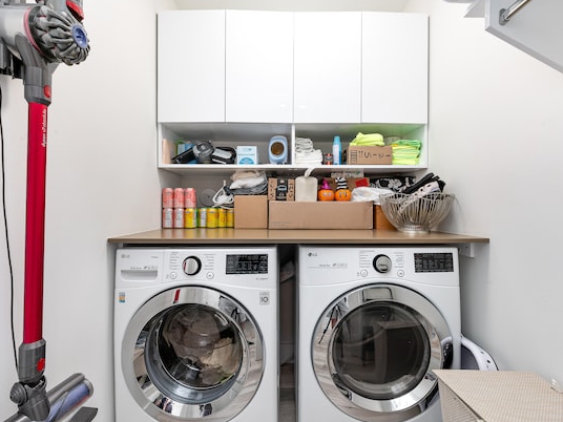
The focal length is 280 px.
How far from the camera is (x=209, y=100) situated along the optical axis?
5.60ft

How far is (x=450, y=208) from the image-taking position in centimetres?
148

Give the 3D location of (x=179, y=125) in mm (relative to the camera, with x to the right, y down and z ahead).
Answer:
(-664, -555, 1777)

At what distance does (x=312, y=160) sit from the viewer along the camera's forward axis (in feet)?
6.03

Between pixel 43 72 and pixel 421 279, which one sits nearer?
pixel 43 72

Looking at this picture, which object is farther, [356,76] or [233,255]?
[356,76]

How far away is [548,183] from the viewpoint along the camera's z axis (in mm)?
967

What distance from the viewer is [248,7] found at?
1.96 m

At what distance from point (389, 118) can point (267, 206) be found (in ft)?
3.12

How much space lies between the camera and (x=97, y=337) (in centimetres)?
111

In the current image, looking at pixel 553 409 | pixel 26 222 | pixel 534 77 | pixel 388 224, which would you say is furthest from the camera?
pixel 388 224

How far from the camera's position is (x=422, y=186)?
1.53 m

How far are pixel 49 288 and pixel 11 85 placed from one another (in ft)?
1.97

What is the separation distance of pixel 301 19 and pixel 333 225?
4.27 feet

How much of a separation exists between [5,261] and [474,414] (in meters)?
1.38

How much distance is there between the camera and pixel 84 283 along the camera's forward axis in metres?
1.04

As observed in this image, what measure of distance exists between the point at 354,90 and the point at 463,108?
62 centimetres

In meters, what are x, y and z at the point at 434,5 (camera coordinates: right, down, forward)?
(0.93, -1.25, 1.67)

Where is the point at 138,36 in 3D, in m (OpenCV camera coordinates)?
(-0.76, -0.93, 1.45)

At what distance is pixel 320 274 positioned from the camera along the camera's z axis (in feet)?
4.04

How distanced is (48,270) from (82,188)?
0.31 meters

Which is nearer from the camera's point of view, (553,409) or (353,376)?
(553,409)

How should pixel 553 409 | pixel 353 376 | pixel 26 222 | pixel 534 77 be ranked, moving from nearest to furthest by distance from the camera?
1. pixel 26 222
2. pixel 553 409
3. pixel 534 77
4. pixel 353 376
